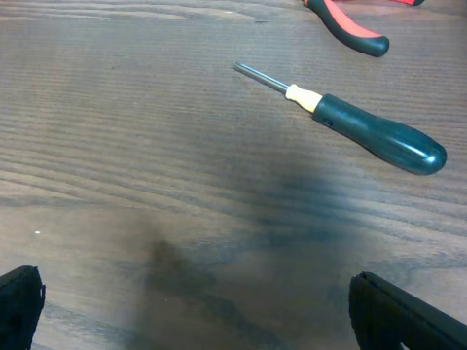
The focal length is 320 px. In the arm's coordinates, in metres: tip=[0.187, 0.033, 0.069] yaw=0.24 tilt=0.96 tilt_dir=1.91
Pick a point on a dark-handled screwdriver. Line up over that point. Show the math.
Dark-handled screwdriver: at (393, 140)
Going straight down, the gripper lands at: (215, 313)
Offset right in the picture ≈ 0.105 m
Offset up in the picture ≈ 0.090 m
Picture right, in the arm's axes = (cos(yaw), sin(yaw)) = (cos(0.24), sin(0.24)) = (0.971, 0.238)
Picture up, in the arm's axes = (-sin(yaw), cos(yaw)) = (-0.238, 0.971)
Move = offset right * picture right + offset up * picture up = 0.105 * (0.971, 0.238) + 0.090 * (-0.238, 0.971) = (0.081, 0.112) m
Goal = tip + move = (0.187, 0.033) + (0.081, 0.112) = (0.268, 0.145) m
Distance to move = sqrt(0.081^2 + 0.112^2) = 0.138 m
Already lined up (within 0.02 m)? 0.138 >= 0.02, so no
